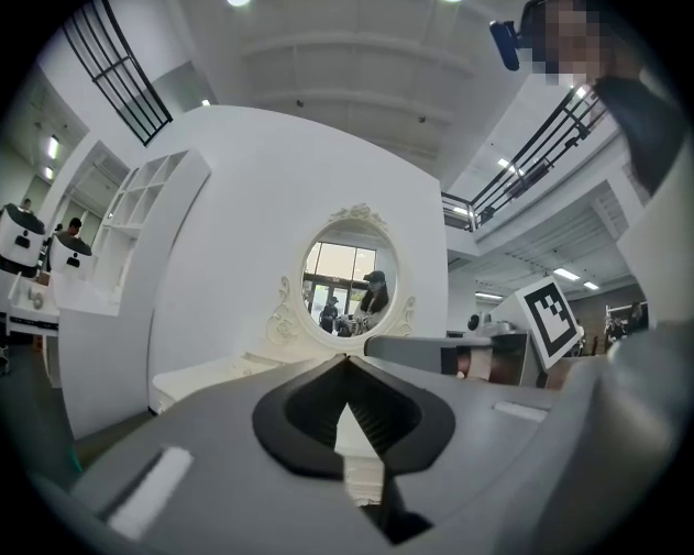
* **depth of the spot at <386, 309>:** 30.9 in
* **viewer distance to the spot at <317, 147>:** 41.0 in
* **the spot at <437, 150> distance from viewpoint:** 133.1 in
* **more distant: the spot at <452, 166> or the spot at <357, 352>:** the spot at <452, 166>
* **depth reading for the spot at <266, 209>:** 34.8 in
* **camera range to the spot at <220, 367>:** 18.7 in
